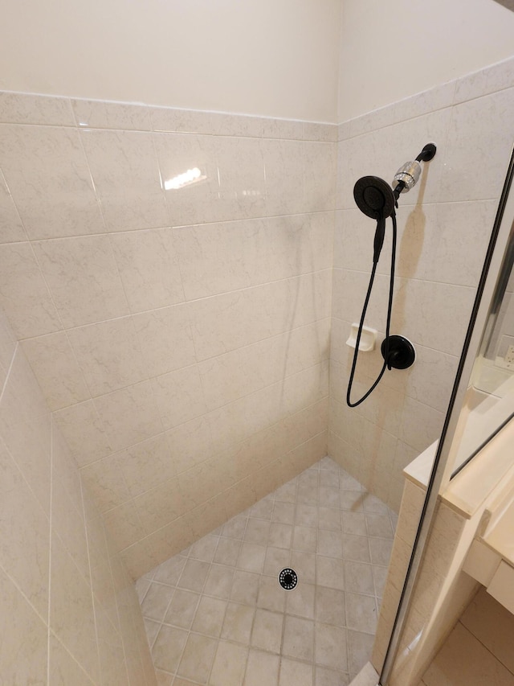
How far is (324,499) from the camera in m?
1.71

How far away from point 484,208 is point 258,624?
1.77 m

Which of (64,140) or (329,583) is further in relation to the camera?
(329,583)

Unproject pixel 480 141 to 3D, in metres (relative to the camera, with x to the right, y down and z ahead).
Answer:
(0.66, -0.59, 0.85)

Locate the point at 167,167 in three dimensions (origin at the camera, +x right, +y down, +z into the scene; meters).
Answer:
(-0.29, -0.56, 0.93)

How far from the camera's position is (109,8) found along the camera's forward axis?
74 cm

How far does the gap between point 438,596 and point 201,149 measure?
57.8 inches

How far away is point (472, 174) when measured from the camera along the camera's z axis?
2.89 feet

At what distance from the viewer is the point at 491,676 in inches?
39.5

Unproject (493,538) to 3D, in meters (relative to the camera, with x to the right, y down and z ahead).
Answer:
(0.59, 0.49, 0.73)

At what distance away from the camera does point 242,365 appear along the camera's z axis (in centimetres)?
134

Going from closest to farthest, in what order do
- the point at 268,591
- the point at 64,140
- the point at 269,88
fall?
the point at 64,140
the point at 269,88
the point at 268,591

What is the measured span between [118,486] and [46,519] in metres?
0.62

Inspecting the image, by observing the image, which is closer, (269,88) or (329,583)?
(269,88)

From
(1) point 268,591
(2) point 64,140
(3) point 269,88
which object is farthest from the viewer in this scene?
(1) point 268,591

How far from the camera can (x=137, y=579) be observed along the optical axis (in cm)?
140

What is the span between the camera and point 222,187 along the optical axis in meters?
1.04

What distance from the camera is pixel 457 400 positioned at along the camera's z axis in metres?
0.49

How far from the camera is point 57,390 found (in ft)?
3.14

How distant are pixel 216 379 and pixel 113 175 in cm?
82

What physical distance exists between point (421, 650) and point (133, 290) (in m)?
1.44

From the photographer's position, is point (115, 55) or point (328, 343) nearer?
point (115, 55)

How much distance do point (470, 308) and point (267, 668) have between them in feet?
5.04
